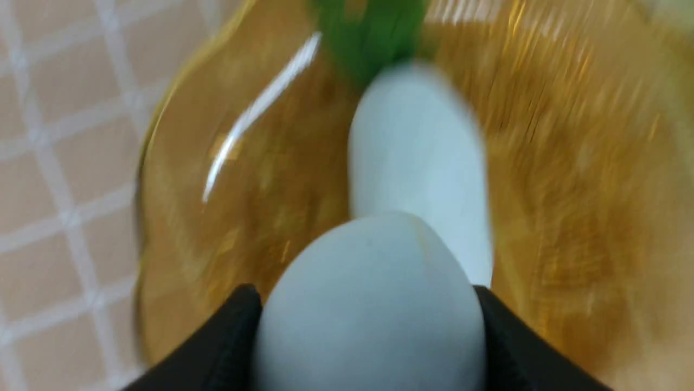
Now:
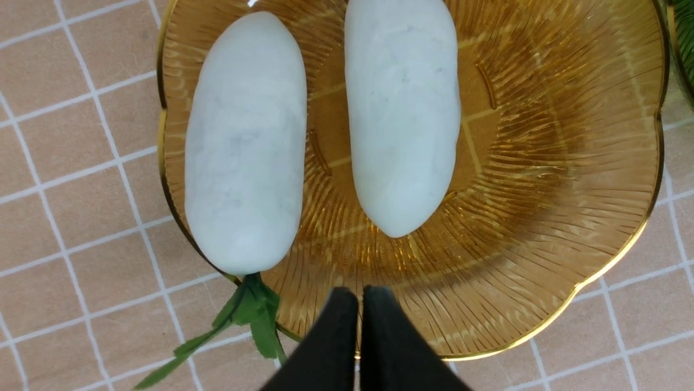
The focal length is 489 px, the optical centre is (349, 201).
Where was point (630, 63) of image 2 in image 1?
out of view
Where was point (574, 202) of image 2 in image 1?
[636, 346]
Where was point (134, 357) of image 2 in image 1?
out of view
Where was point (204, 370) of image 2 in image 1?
out of view
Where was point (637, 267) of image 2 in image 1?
out of view
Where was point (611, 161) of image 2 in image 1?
[680, 300]
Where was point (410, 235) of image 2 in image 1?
hidden
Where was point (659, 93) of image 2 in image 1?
out of view
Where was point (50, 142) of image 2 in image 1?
[14, 272]
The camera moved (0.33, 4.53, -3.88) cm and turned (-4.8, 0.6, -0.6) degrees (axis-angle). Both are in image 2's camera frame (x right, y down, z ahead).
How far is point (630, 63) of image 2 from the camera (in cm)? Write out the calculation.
Same point in image 1: out of view, so can't triangulate
Estimated depth ≈ 23.2 cm
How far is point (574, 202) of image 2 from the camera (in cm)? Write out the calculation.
Same point in image 1: (636, 346)
Lens distortion: small
Corrected for the turn = (636, 346) rotated by (4.8, -0.6, 0.6) degrees = (622, 305)
Parallax in y = 305 - 202 = 103 px
Pixels from centre = 305 - 201 = 104 px
Depth = (focal length * move down - pixels from centre * move ahead) / parallax = (489 * 4.53 - 104 * (-3.88)) / 103 = (2215.17 - (-403.52)) / 103 = 2618.69 / 103 = 25.4 cm
